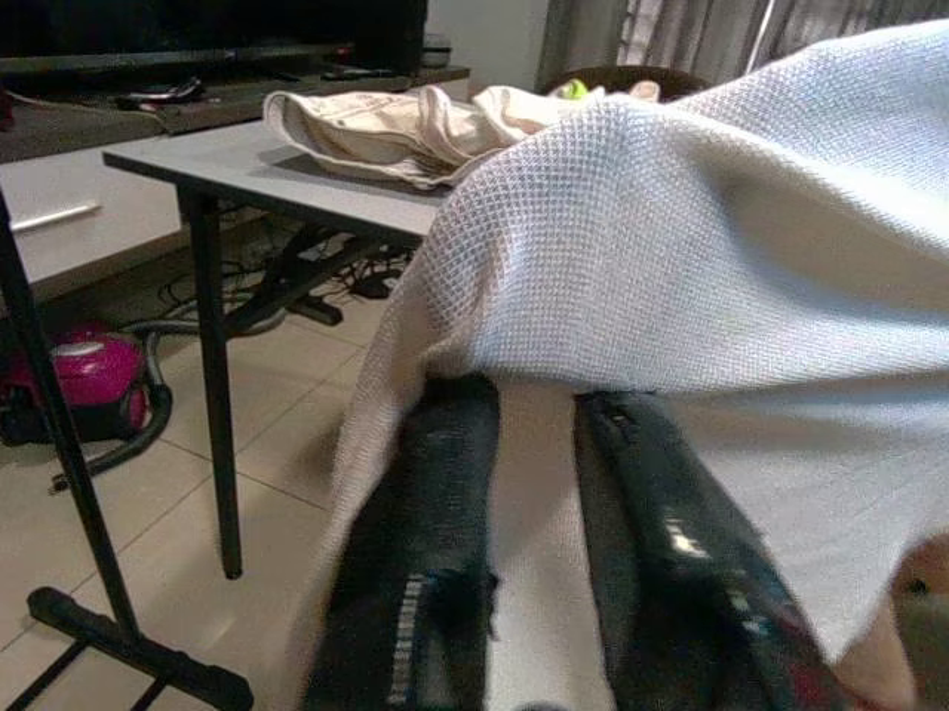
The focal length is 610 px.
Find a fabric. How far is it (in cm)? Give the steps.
Location: (423, 139)
Edge pixels: (432, 86), (432, 187)
Span in the image = 187 - 86 = 101 px
Real span: about 10.9 cm
Distance = focal length * real span / span in the image = 610 * 10.9 / 101 = 65.8 cm
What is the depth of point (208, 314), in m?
0.755
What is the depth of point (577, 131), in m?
0.076
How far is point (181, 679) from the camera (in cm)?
82.8
